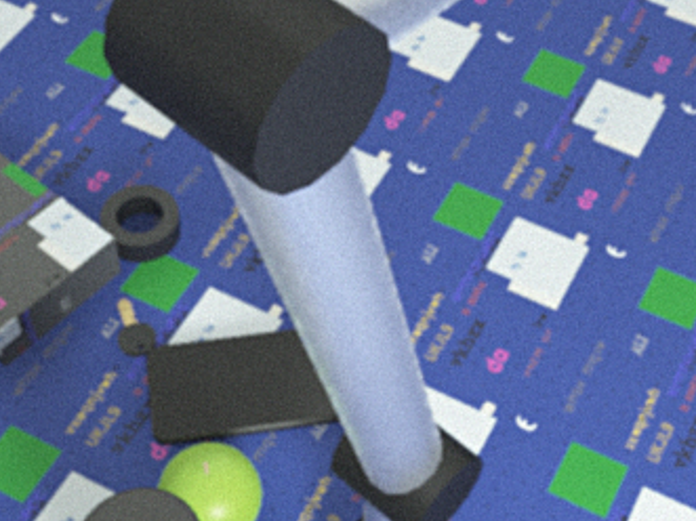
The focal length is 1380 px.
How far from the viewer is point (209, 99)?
0.344 m

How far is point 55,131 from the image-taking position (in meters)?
1.010

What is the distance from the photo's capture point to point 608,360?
0.900m

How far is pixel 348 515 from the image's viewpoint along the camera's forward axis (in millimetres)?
832

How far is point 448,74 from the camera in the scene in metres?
1.053

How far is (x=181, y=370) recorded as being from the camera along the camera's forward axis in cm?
88.1

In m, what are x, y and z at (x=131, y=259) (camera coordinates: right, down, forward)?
(-0.145, -0.001, 0.939)

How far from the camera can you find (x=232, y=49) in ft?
1.113

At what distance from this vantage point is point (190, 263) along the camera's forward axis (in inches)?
37.07

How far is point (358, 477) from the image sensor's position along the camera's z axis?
67.8 centimetres
